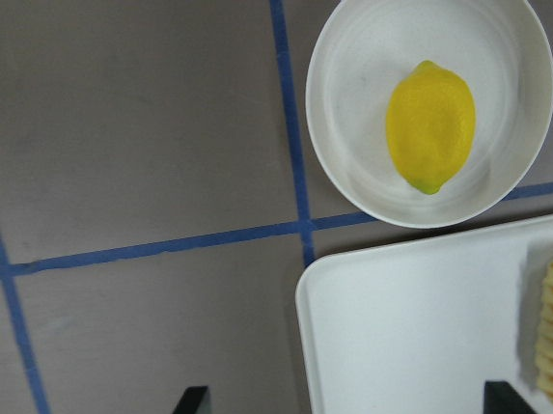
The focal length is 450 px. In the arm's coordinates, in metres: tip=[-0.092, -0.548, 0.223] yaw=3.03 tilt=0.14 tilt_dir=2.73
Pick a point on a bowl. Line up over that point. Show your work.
Bowl: pixel (373, 41)
Going straight down, the gripper lands at: (290, 261)
Gap right in the image ≈ 0.068 m
Gap up in the image ≈ 0.173 m
Image right, in the arm's axes = (cos(yaw), sin(yaw)) = (cos(3.03), sin(3.03)) = (-0.994, 0.111)
Image up, in the arm's axes = (-sin(yaw), cos(yaw)) = (-0.111, -0.994)
Move = gap right × image right + gap up × image up = 0.068 × (-0.994, 0.111) + 0.173 × (-0.111, -0.994) = (-0.087, -0.164) m
Goal = tip + move = (-0.092, -0.548) + (-0.087, -0.164) = (-0.179, -0.712) m
Distance to move = √((-0.087)² + (-0.164)²) = 0.186 m
Lined up already (within 0.02 m)? 0.186 ≥ 0.02, so no
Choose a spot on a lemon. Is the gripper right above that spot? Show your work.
Lemon: pixel (431, 113)
Going straight down, the gripper lands at: (290, 261)
Gap right in the image ≈ 0.094 m
Gap up in the image ≈ 0.113 m
Image right, in the arm's axes = (cos(yaw), sin(yaw)) = (cos(3.03), sin(3.03)) = (-0.994, 0.111)
Image up, in the arm's axes = (-sin(yaw), cos(yaw)) = (-0.111, -0.994)
Move = gap right × image right + gap up × image up = 0.094 × (-0.994, 0.111) + 0.113 × (-0.111, -0.994) = (-0.106, -0.102) m
Goal = tip + move = (-0.092, -0.548) + (-0.106, -0.102) = (-0.198, -0.650) m
Distance to move = √((-0.106)² + (-0.102)²) = 0.147 m
Lined up (within 0.02 m)? 0.147 ≥ 0.02, so no
